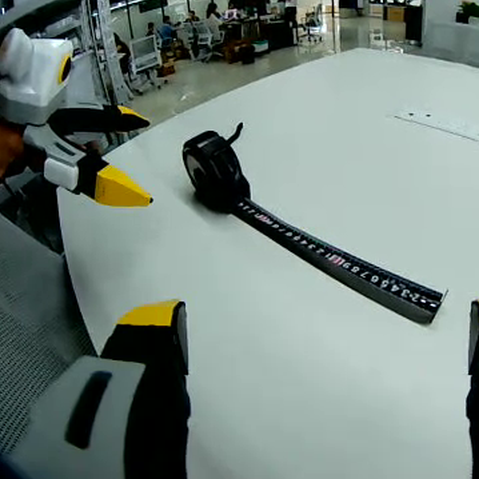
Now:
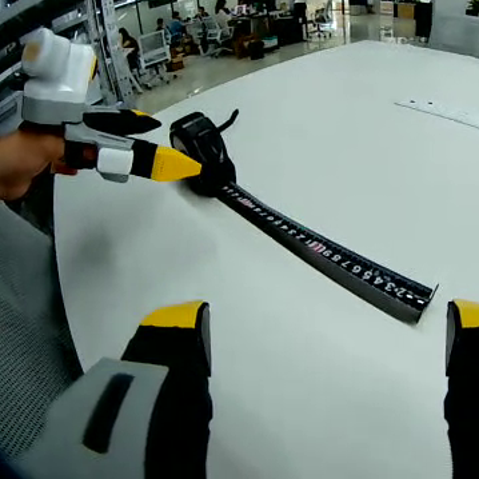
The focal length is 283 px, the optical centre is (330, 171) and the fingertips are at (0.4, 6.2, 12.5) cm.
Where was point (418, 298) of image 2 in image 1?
[430, 302]
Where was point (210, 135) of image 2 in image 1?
[226, 154]
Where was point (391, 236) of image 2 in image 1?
[401, 247]
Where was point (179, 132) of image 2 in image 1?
[193, 151]
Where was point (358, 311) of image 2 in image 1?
[374, 316]
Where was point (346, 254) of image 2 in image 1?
[363, 265]
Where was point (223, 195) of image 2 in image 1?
[240, 212]
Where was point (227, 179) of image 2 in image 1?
[242, 195]
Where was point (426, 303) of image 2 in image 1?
[437, 306]
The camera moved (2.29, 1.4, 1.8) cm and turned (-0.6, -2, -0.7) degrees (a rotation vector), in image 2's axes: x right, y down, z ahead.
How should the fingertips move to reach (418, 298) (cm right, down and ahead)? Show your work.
Same point in image 1: (430, 302)
Lens distortion: too large to triangulate
Depth by eye ≈ 17.9 cm
Right of the camera ≈ 6.2 cm
Down from the camera ≈ 8.9 cm
From the fingertips = (right, down, depth) − fingertips = (6.2, 8.9, 17.9) − (0.4, 6.2, 12.5) = (5.8, 2.7, 5.4) cm
Between the fingers? no
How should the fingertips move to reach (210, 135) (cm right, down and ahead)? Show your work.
Same point in image 1: (226, 154)
Lens distortion: too large to triangulate
Depth by eye ≈ 28.7 cm
Right of the camera ≈ -13.1 cm
Down from the camera ≈ -4.0 cm
From the fingertips = (right, down, depth) − fingertips = (-13.1, -4.0, 28.7) − (0.4, 6.2, 12.5) = (-13.5, -10.2, 16.2) cm
Between the fingers? no
